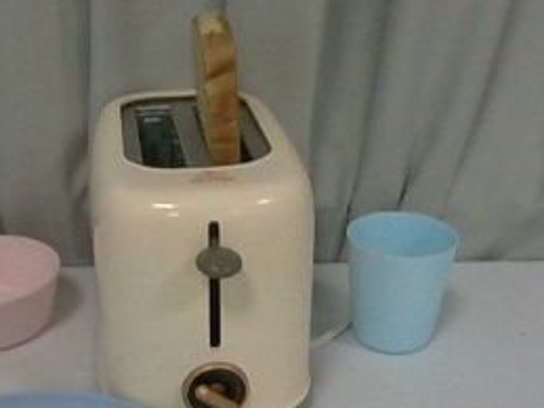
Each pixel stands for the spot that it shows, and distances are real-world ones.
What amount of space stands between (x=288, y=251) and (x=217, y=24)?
0.148 m

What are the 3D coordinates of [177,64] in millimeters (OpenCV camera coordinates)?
(-71, -101, 628)

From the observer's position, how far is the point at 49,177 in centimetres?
65.5

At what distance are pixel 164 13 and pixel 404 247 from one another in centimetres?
24.1

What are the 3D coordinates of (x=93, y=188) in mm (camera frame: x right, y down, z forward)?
(-107, -9, 497)

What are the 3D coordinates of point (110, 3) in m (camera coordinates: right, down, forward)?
(-0.113, -0.137, 0.589)

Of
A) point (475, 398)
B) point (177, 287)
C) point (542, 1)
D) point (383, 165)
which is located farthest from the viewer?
point (383, 165)

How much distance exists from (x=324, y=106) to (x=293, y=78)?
41 mm

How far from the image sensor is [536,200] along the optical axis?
714mm

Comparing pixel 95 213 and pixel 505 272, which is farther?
pixel 505 272

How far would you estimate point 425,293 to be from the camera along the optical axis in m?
0.583

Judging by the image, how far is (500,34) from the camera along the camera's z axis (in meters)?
0.638

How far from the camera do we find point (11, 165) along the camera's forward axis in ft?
2.109

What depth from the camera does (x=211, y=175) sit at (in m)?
0.478

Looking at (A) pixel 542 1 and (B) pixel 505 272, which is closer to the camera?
(A) pixel 542 1

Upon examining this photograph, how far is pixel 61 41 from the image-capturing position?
603 mm

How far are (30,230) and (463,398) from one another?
362mm

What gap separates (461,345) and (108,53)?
1.087ft

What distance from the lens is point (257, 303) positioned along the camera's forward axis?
473mm

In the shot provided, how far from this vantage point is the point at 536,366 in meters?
0.602

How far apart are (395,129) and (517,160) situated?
0.340 feet

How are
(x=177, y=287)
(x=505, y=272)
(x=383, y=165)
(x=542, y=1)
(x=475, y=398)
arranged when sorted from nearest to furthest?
(x=177, y=287), (x=475, y=398), (x=542, y=1), (x=383, y=165), (x=505, y=272)
